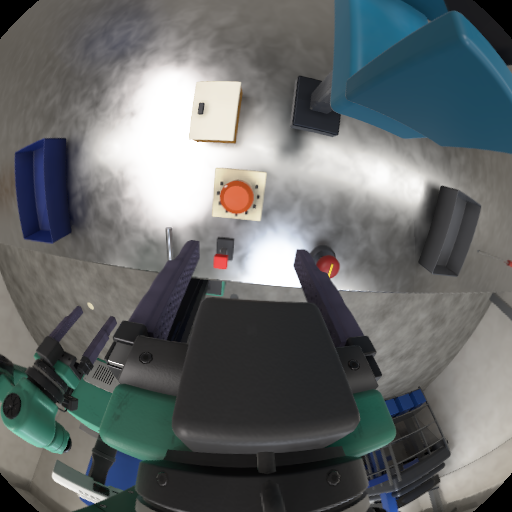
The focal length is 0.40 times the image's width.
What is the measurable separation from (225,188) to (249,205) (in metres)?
0.057

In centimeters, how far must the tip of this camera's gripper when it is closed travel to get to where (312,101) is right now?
33.5

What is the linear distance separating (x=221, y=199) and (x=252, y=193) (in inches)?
2.39

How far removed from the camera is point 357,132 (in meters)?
0.361

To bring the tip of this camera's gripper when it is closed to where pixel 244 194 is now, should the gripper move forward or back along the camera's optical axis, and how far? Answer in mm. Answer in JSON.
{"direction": "forward", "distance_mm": 199}

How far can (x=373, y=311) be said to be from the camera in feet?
5.869

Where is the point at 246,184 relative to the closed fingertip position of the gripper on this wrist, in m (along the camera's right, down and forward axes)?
(-0.011, -0.134, 0.199)

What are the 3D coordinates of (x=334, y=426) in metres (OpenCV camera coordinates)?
(0.012, 0.027, 0.022)

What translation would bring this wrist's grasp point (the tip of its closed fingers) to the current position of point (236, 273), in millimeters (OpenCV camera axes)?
(-42, 46, 341)

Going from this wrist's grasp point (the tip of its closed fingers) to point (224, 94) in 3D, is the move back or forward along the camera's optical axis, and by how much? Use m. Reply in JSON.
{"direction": "forward", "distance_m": 0.116}

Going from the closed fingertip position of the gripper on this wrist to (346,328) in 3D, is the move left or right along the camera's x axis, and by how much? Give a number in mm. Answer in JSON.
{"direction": "right", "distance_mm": 50}

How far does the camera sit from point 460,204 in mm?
412

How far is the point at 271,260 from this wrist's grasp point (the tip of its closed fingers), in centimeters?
32.9

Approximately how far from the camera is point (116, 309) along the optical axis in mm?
1769

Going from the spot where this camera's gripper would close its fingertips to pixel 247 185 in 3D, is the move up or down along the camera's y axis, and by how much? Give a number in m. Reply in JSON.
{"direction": "up", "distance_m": 0.132}

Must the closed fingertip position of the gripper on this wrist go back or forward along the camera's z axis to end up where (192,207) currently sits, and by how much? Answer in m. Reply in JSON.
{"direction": "forward", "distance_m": 0.268}

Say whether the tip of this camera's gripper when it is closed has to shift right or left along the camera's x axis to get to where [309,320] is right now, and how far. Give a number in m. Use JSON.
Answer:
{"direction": "right", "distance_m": 0.020}

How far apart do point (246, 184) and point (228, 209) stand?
6.0 cm

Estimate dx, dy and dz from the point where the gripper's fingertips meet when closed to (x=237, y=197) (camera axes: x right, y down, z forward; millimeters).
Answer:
(-28, -108, 201)

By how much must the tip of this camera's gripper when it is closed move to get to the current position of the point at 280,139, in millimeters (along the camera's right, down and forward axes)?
(59, -243, 207)
